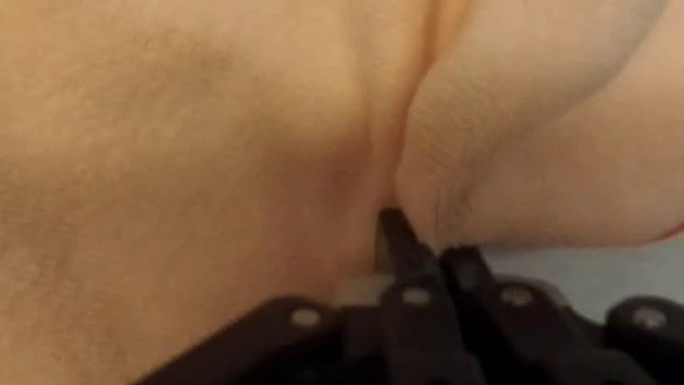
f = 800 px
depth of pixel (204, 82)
15.9 centimetres
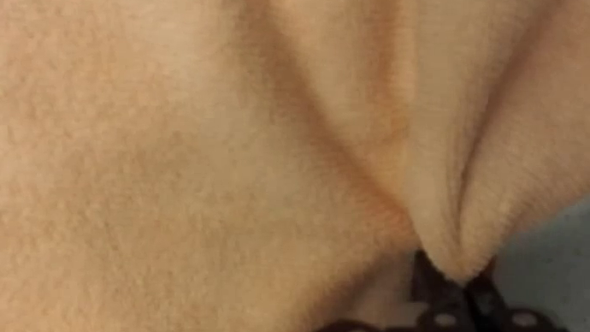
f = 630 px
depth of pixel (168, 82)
14.8 centimetres
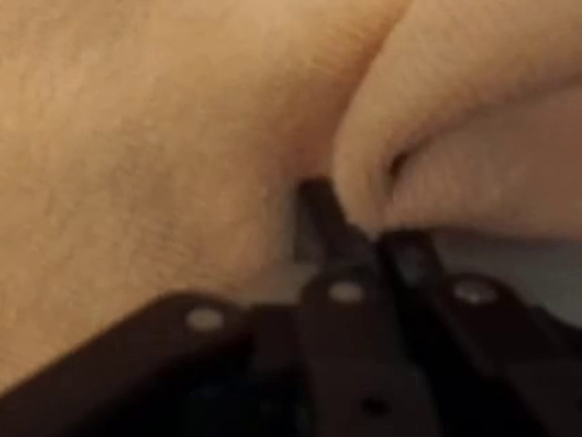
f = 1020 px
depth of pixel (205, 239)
16.6 centimetres
